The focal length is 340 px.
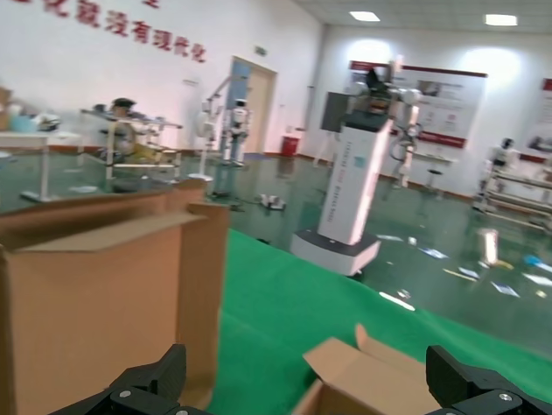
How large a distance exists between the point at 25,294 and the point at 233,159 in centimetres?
643.0

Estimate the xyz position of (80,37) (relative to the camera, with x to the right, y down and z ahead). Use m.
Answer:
(-2.571, -2.233, 4.484)

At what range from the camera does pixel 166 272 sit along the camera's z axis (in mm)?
346

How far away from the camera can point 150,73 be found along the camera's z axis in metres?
5.406

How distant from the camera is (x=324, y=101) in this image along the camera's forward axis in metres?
7.794

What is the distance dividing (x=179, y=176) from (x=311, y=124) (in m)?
4.040

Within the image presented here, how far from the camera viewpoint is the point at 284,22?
7449 millimetres

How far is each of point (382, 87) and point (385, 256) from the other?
5.111 ft

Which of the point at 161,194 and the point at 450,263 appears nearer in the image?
the point at 161,194

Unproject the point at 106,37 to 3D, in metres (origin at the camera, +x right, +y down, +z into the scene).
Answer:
(-2.355, -2.362, 4.743)

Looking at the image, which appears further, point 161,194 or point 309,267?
point 309,267

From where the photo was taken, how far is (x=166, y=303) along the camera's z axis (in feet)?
1.163

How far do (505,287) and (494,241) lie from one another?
22.59 inches

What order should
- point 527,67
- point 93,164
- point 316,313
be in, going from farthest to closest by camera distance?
point 527,67 → point 93,164 → point 316,313

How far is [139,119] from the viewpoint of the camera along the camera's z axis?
4197 mm

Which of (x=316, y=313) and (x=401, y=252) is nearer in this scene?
(x=316, y=313)

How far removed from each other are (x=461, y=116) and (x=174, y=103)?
5.521m

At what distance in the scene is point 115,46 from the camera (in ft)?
15.971

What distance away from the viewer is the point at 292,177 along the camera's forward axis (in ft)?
20.775

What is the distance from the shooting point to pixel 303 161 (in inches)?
304.87

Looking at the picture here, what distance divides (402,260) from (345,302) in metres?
2.730

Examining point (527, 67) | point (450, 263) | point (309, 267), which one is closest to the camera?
point (309, 267)

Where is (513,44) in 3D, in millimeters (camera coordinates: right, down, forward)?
(4502, -3088, 6386)
